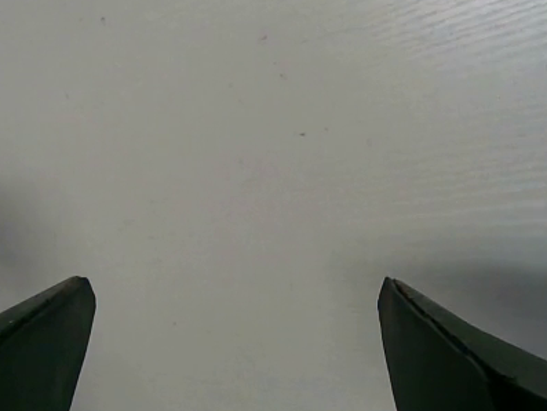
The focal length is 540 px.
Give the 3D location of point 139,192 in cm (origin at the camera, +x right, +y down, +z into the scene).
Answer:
(-9.1, -0.9, 36.4)

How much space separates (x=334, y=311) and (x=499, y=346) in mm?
194

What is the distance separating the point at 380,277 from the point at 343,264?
0.070ft

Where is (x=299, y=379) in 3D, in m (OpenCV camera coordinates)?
(0.015, 0.102, 0.313)

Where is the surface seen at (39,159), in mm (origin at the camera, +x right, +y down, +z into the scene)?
(-189, -37, 430)

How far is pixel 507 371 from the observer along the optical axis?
84 millimetres

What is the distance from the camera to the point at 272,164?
29.1 centimetres

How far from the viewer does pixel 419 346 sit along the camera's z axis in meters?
0.114

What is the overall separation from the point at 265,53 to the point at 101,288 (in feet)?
0.789

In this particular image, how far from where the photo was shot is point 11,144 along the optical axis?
452mm

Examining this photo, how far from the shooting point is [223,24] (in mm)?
289

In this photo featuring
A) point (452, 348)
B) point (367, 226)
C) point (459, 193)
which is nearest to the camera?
point (452, 348)

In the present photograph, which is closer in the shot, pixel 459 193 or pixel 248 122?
pixel 459 193

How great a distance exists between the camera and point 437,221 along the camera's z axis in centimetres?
24.2

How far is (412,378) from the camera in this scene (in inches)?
4.67

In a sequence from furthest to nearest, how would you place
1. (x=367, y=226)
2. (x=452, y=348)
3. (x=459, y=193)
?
(x=367, y=226), (x=459, y=193), (x=452, y=348)

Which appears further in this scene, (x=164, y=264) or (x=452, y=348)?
(x=164, y=264)

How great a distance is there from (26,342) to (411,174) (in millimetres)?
183

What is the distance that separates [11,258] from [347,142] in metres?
0.381

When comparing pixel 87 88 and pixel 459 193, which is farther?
pixel 87 88

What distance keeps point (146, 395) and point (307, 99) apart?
0.275 metres

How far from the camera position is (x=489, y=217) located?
228 millimetres

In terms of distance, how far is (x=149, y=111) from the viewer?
0.340 meters
